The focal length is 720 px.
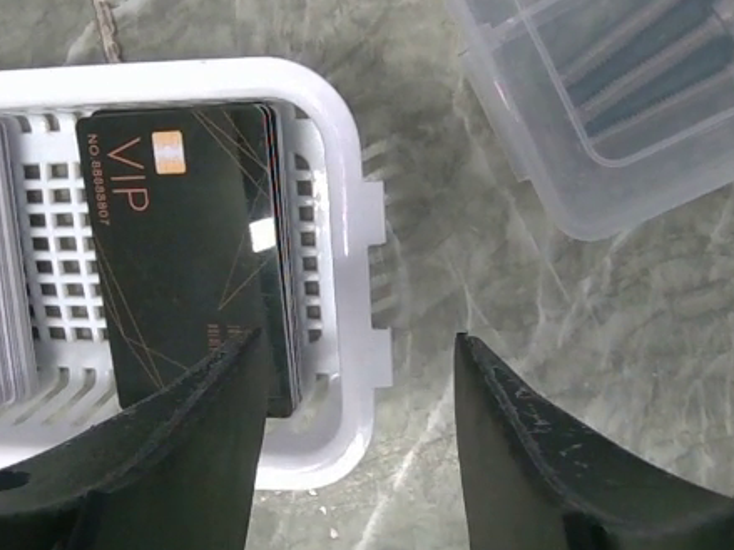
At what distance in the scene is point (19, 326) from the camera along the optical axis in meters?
0.221

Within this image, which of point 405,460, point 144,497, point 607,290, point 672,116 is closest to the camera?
point 144,497

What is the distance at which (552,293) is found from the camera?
20.1 cm

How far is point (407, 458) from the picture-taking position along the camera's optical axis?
0.733ft

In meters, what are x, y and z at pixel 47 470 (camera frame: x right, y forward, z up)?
(-0.035, 0.080, -0.021)

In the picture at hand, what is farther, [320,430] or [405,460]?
[405,460]

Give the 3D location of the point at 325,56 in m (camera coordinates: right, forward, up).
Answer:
(-0.011, 0.198, 0.060)

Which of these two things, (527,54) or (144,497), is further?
(527,54)

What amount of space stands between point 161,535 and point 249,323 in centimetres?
12.3

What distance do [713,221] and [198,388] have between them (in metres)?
0.144

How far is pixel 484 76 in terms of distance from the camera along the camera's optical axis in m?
0.154

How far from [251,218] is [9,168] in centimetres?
8.2

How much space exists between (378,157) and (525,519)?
0.480 ft

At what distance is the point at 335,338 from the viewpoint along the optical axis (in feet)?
0.645

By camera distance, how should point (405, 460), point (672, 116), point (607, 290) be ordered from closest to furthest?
1. point (672, 116)
2. point (607, 290)
3. point (405, 460)

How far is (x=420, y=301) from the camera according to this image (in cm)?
21.0

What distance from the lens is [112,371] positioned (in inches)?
9.18

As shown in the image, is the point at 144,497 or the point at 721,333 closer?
the point at 144,497

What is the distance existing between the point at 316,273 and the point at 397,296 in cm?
2.8

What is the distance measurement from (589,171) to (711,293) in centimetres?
6.7

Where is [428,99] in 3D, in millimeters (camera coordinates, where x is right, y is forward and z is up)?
(17, 195, 48)

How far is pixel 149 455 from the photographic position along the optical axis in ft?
0.275

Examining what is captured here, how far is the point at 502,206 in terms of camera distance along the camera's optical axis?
0.649 ft
